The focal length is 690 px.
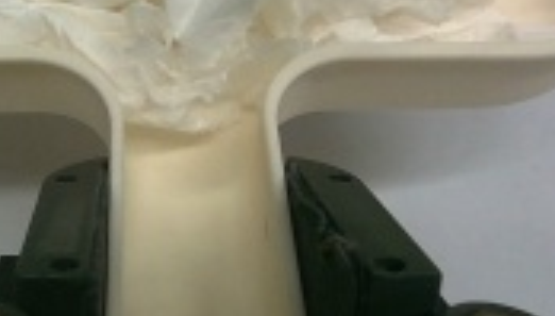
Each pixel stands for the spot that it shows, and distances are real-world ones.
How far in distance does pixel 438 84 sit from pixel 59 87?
5.6cm

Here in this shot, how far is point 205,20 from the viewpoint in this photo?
0.350 feet

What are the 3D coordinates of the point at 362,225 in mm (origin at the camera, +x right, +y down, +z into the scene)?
(9, 8, 81)

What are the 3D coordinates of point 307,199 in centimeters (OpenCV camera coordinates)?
(0.3, 0.5, 8.7)

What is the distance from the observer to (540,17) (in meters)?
0.131

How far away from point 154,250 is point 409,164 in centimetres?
11.2

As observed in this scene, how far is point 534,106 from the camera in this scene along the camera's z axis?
215mm

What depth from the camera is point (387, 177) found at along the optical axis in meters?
0.188

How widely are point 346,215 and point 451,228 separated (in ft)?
0.342

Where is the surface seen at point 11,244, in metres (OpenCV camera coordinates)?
(-0.062, 0.020, 0.154)

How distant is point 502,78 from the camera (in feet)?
0.366

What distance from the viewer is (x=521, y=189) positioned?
19.3 centimetres

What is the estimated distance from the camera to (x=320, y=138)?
0.192m

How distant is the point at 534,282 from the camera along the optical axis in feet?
0.574

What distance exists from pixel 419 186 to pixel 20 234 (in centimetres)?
10.1

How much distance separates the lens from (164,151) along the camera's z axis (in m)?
0.103

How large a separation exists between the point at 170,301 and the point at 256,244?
0.014 meters
